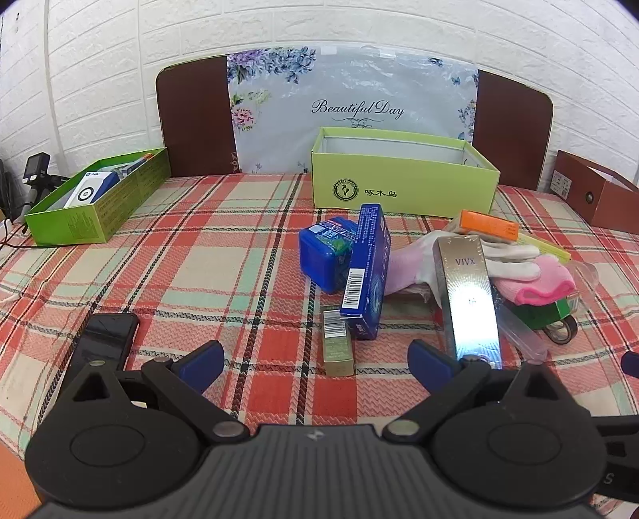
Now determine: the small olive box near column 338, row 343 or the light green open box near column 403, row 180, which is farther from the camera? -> The light green open box
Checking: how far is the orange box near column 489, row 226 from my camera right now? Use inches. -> 10.0 in
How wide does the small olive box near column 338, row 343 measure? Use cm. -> 2.3 cm
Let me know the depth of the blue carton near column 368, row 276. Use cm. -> 23.0 cm
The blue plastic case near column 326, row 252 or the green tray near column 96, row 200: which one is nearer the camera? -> The blue plastic case
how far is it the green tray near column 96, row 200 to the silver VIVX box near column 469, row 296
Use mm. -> 486 mm
